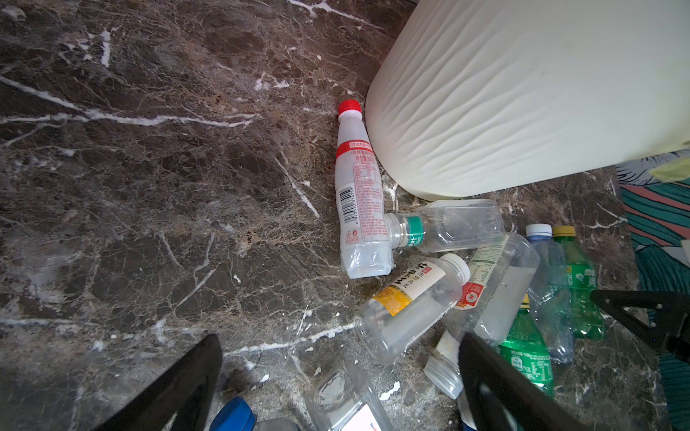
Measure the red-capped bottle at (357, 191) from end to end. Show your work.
Actual size ≈ 20.2 cm
Opposite edges: (346, 101), (369, 276)
Apparent size = √((369 − 346)² + (276 − 101)²) = 177 px
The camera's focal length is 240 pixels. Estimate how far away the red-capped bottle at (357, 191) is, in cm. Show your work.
Distance = focal length × actual size ÷ apparent size = 240 × 20.2 ÷ 177 = 27.4 cm
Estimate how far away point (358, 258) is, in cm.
24.2
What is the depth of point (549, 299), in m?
0.340
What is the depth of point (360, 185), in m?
0.259
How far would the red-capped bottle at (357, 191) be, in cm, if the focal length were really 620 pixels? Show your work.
Distance = focal length × actual size ÷ apparent size = 620 × 20.2 ÷ 177 = 70.8 cm
